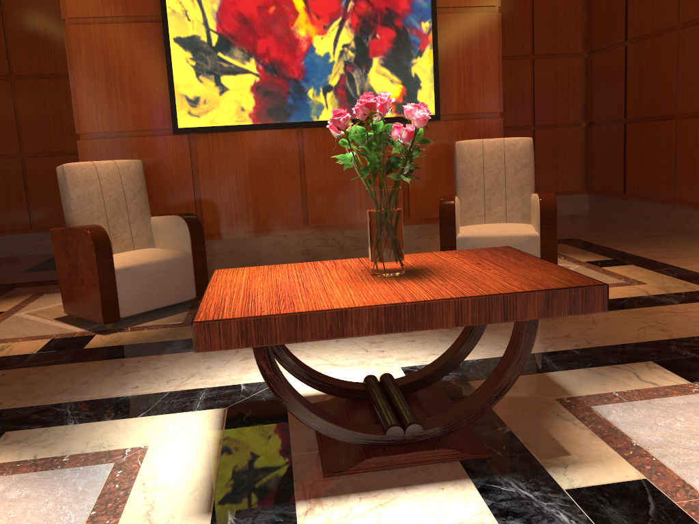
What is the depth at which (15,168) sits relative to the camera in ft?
20.9

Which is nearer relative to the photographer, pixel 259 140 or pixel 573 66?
pixel 259 140

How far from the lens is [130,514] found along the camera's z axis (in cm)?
166

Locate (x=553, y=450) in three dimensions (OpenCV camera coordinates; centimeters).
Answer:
(63, 66, 187)

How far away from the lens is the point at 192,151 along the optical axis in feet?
14.8

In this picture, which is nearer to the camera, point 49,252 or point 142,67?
point 142,67

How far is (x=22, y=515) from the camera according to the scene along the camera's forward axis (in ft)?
5.52

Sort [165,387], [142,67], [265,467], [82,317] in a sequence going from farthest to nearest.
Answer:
[142,67]
[82,317]
[165,387]
[265,467]

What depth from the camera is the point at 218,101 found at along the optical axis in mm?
4395

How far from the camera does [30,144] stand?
636cm

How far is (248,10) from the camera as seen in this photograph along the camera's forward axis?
14.2 feet

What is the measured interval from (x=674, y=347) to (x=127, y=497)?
90.6 inches

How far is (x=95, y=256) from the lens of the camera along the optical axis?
11.1ft

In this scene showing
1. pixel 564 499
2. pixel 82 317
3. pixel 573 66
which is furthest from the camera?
pixel 573 66

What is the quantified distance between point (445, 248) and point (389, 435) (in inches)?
87.9

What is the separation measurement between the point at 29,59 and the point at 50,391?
4.86 metres

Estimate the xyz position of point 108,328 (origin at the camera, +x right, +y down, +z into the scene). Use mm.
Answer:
(-1391, 523, 3487)

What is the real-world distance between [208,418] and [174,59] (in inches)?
116

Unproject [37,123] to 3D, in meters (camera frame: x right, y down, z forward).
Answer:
(-3.27, -1.20, 6.34)

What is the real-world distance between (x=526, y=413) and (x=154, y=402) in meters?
1.43

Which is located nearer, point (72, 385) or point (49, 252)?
point (72, 385)

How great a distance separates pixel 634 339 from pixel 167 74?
11.3 ft

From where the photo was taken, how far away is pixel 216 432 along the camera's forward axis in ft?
6.96
